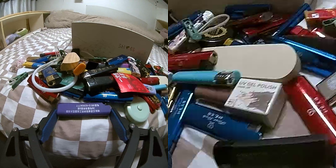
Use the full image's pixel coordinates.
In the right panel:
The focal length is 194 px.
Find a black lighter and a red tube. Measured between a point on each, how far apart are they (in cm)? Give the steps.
Black lighter: pixel (271, 155), depth ≈ 12.2 cm
Red tube: pixel (321, 114), depth ≈ 13.2 cm
Gap in the image plane ≈ 4.5 cm
Depth gap = 13.2 - 12.2 = 1.0 cm
Straight-line distance = sqrt(gap in the image plane^2 + depth gap^2) = sqrt(4.5^2 + 1.0^2) = 4.6 cm
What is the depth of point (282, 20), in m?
0.228
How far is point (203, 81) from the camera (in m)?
0.174
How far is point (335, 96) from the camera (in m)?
0.139
